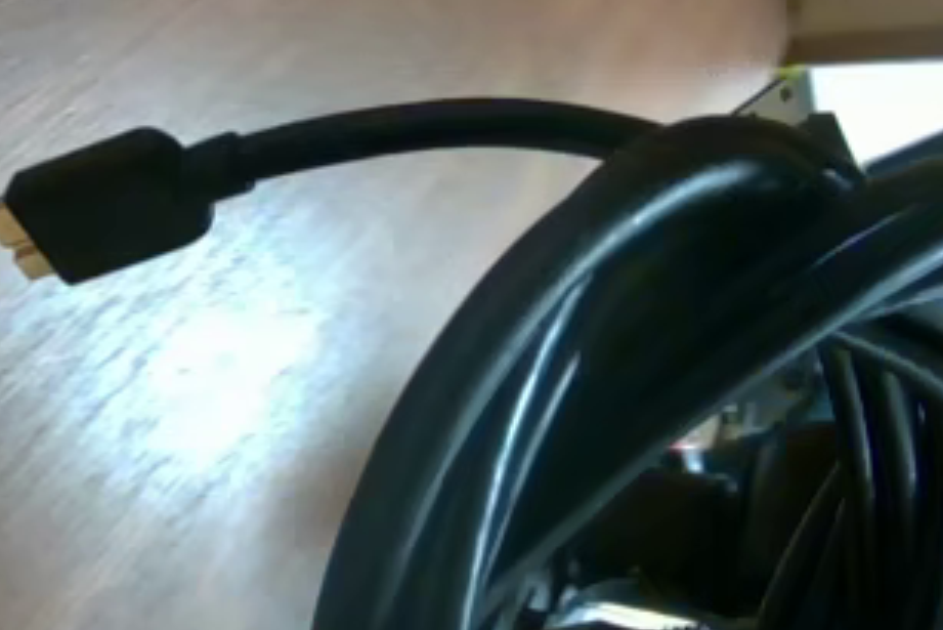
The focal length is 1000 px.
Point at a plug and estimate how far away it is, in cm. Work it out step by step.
Position in the image: (96, 210)
Edge pixels: (96, 146), (137, 262)
Apparent size = √((137 - 96)² + (262 - 146)²) = 123 px
Physical size ≈ 1.7 cm
Depth = focal length · physical size / apparent size = 1000 · 1.7 / 123 = 13.8 cm
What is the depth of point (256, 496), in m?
0.319
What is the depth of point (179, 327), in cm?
28.8
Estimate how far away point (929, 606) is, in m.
0.148
